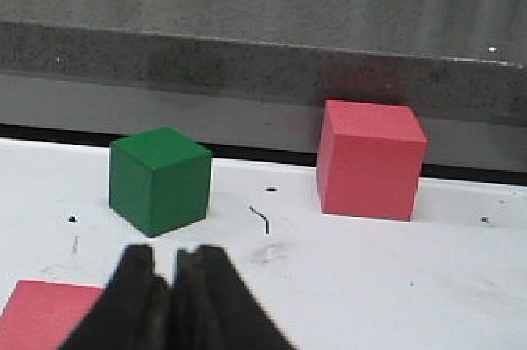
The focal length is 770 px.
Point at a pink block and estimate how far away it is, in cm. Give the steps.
Position in the image: (374, 144)
Opposite edges: (366, 216), (377, 106)
Apparent size = √((377 − 366)² + (216 − 106)²) = 111 px
True size ≈ 7.7 cm
Depth = focal length × true size / apparent size = 770 × 7.7 / 111 = 53.4 cm
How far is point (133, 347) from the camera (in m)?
0.087
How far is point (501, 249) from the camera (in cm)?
49.5
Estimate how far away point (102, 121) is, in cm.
59.7
